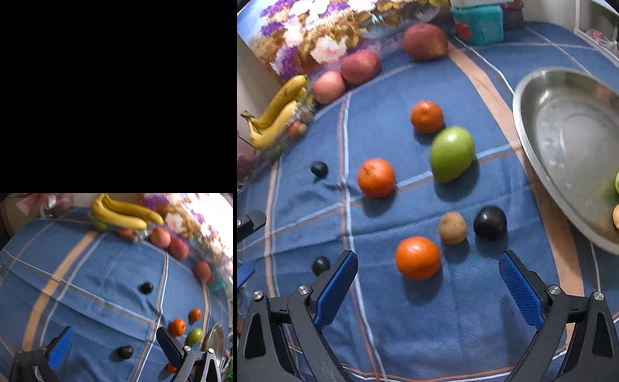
### Tell me which of the small wrinkled dark fruit at <125, 352> and pixel <69, 291> sits nearer to the lens. Use a full sentence.
Between the small wrinkled dark fruit at <125, 352> and pixel <69, 291>, the one closer to the camera is the small wrinkled dark fruit at <125, 352>.

### Looking at this photo, what's the depth of pixel <103, 371> (mm)? Use a full sentence.
The range from the camera to pixel <103, 371> is 125 millimeters.

### Say whether pixel <136, 240> sits closer to the lens than pixel <183, 330> does.
Nope.

